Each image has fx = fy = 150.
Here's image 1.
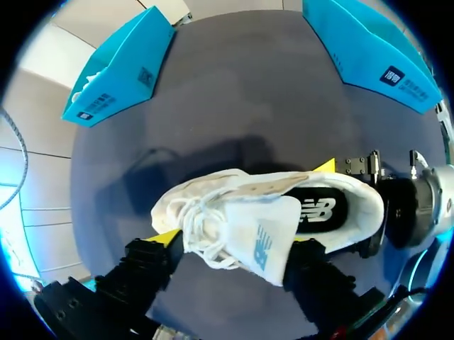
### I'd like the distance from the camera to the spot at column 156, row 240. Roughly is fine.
8 cm

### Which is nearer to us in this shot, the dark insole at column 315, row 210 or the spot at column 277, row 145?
the dark insole at column 315, row 210

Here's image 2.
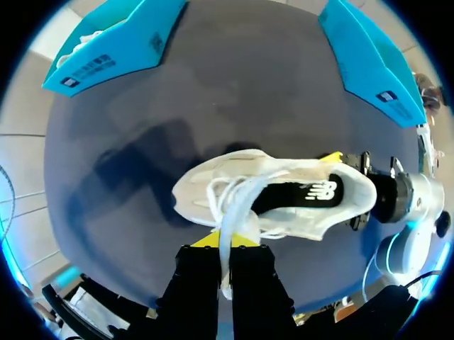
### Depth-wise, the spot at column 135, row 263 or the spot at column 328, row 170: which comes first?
the spot at column 328, row 170

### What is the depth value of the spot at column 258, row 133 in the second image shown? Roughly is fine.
23 cm

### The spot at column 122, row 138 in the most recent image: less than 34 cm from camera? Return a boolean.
true

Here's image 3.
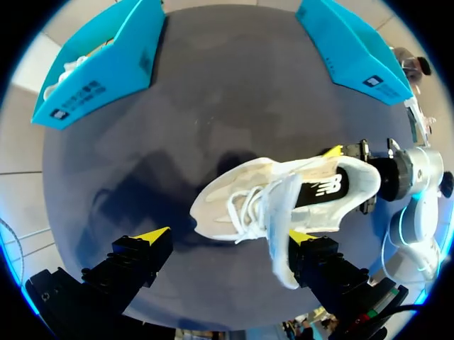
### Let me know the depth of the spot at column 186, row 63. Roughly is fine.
23 cm

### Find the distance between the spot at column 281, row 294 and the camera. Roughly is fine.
25 cm

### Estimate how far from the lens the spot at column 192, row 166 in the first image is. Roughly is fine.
24 cm

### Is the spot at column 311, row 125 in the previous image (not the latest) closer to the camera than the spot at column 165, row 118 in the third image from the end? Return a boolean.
true

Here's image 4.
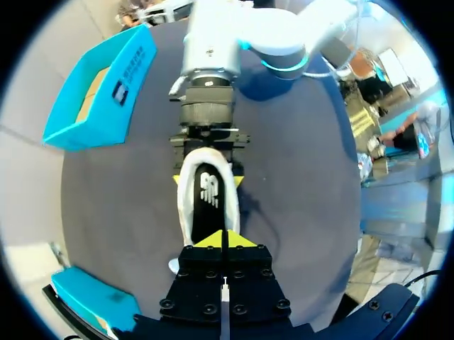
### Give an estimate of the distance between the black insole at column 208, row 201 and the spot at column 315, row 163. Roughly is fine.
26 cm

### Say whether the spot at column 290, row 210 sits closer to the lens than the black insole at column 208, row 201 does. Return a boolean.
false

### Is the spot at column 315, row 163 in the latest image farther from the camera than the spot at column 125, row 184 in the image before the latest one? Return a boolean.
true

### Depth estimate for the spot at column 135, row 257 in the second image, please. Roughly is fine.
26 cm

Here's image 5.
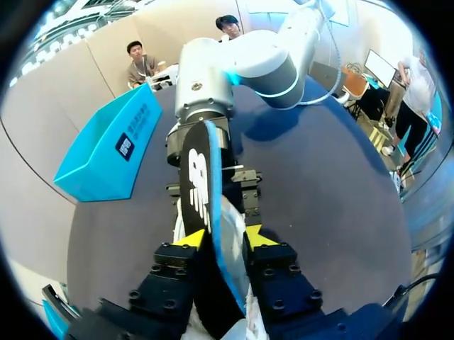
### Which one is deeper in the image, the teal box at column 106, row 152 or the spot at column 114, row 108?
the spot at column 114, row 108

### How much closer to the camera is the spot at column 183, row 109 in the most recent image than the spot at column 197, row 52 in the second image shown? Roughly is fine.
3 cm

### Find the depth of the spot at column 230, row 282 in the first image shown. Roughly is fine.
21 cm

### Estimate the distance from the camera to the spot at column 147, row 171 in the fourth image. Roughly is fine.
30 cm

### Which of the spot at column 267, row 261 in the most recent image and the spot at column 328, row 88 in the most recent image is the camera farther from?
the spot at column 328, row 88 in the most recent image

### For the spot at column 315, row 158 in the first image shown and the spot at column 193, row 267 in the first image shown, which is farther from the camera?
the spot at column 193, row 267 in the first image shown

